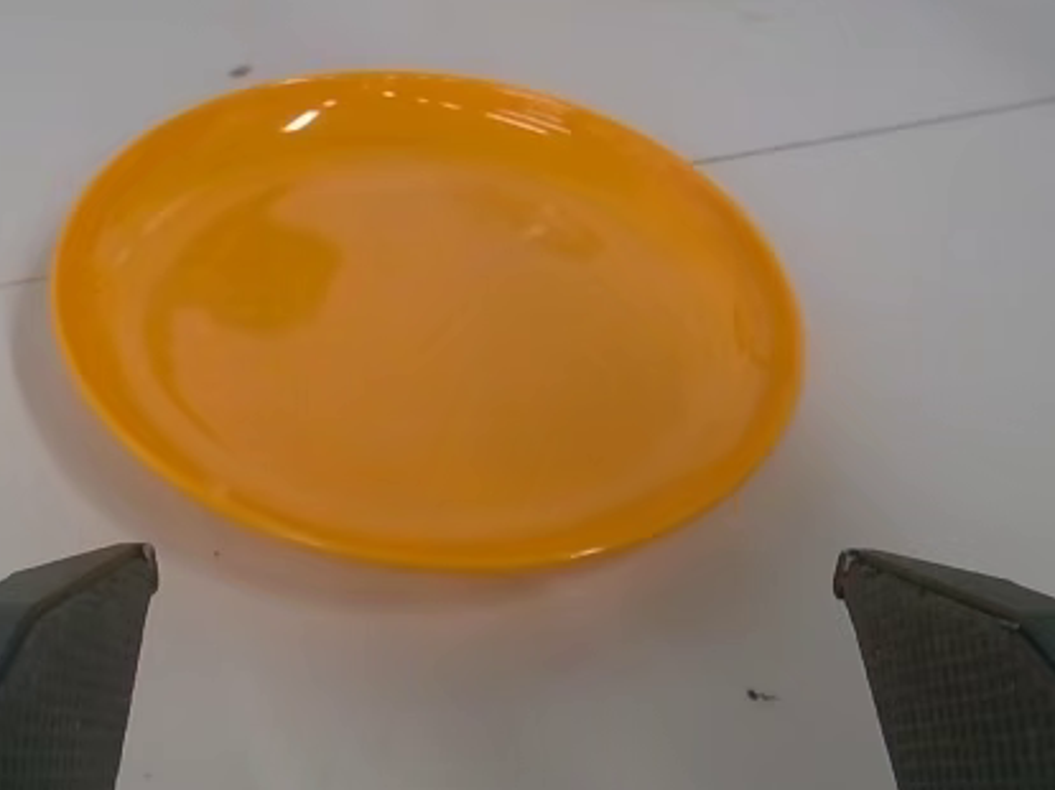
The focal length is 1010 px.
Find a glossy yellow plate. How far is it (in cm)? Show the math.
Pixel: (411, 317)
Edges: (55, 298), (798, 342)
Apparent span = √((798 - 55)² + (342 - 298)²) = 744 px
True span ≈ 19.6 cm
Distance = focal length × true span / apparent span = 1010 × 19.6 / 744 = 26.6 cm
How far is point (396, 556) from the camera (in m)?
0.214
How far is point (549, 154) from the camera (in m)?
0.330
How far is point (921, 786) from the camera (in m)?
0.088
